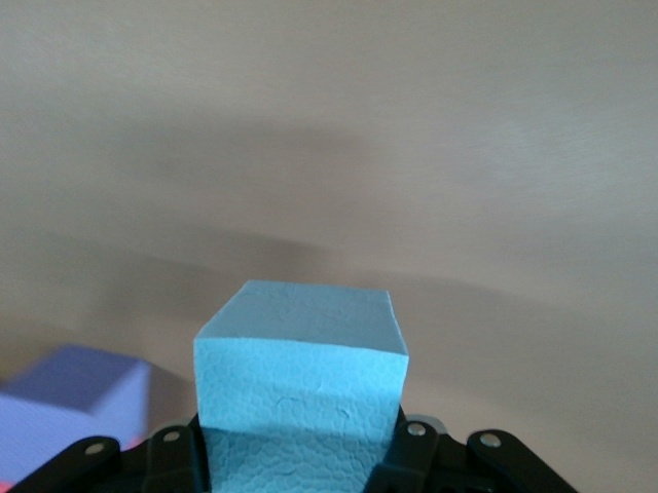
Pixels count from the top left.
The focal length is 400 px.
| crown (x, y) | Can't see any crown |
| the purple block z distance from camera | 21.8 cm |
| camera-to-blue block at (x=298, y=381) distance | 10.7 cm |
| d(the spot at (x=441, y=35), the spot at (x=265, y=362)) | 18.9 cm |
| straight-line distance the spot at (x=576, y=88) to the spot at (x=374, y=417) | 20.0 cm |
